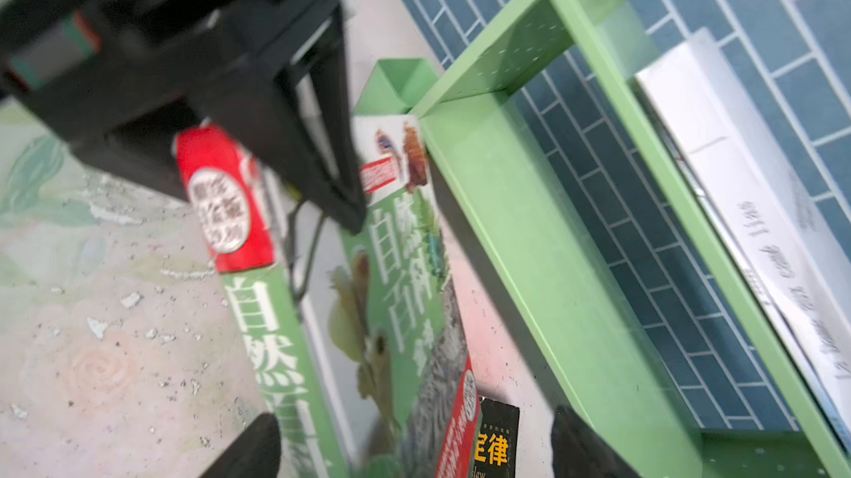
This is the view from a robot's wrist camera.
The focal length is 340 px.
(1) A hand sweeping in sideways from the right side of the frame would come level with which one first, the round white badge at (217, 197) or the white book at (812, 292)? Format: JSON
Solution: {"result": "the white book"}
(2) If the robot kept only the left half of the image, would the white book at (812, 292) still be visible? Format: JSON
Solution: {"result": "no"}
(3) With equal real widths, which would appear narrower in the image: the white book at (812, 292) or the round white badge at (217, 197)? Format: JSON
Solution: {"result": "the white book"}
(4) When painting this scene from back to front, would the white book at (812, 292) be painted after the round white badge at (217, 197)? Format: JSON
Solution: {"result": "no"}
